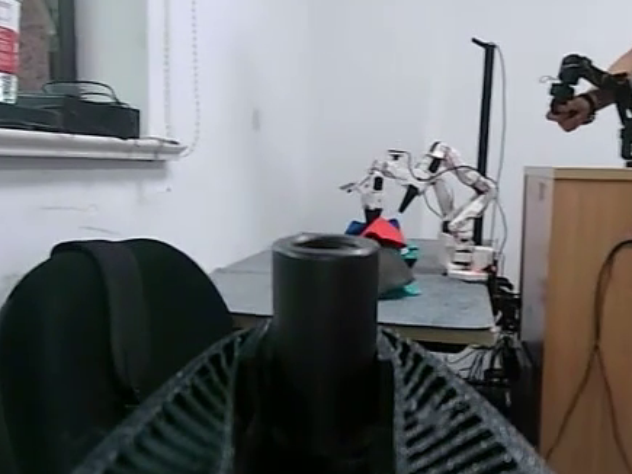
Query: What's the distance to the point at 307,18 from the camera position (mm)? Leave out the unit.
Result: 2047
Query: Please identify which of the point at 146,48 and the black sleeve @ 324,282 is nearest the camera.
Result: black sleeve @ 324,282
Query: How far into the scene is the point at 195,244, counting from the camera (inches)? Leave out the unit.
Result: 51.0
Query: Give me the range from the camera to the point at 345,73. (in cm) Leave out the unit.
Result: 206.4
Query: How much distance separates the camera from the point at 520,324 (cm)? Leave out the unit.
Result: 147.5
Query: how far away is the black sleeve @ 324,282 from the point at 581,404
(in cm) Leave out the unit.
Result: 130.2
